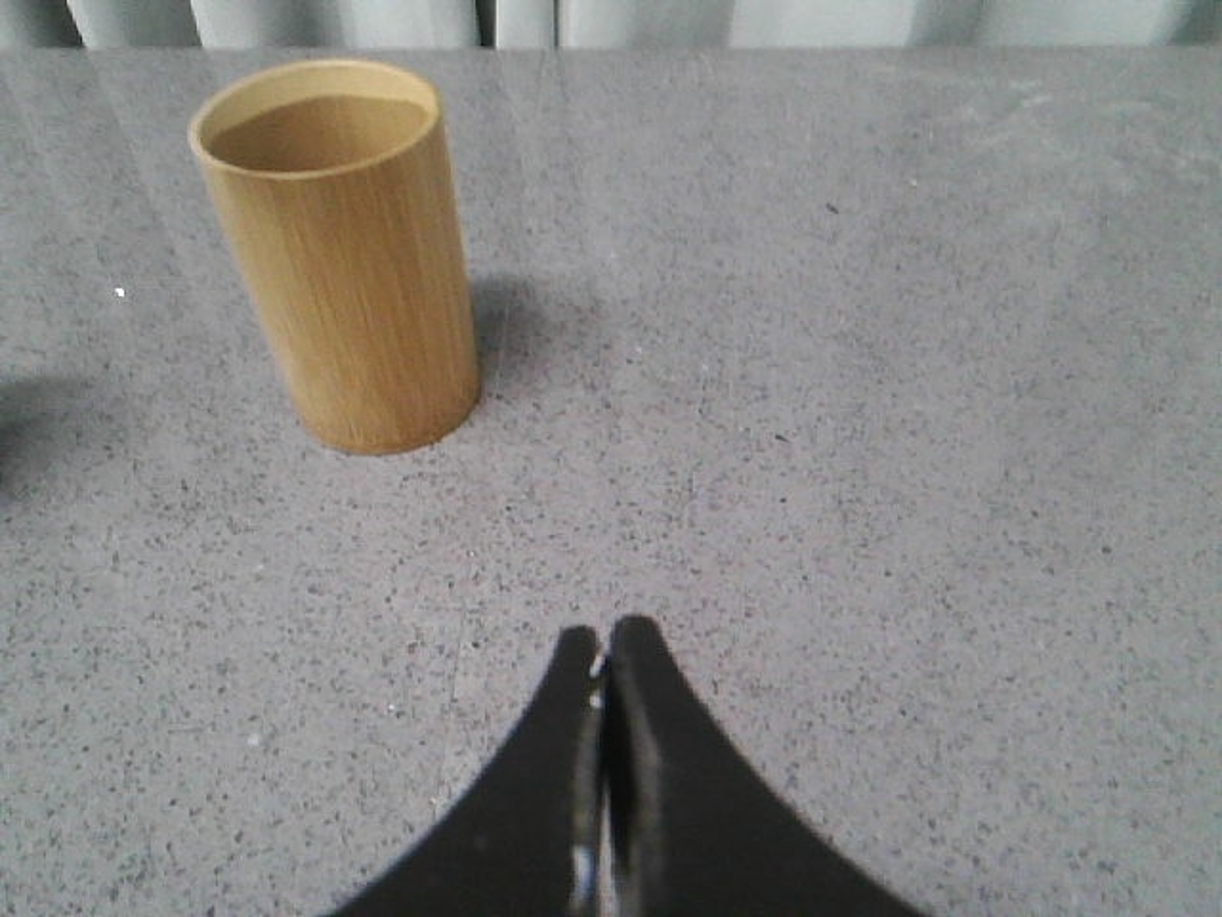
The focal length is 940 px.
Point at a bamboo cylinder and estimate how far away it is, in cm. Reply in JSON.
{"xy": [401, 383], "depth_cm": 36.2}
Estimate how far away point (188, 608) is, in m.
0.337
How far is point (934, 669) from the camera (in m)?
0.317
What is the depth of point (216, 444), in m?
0.392
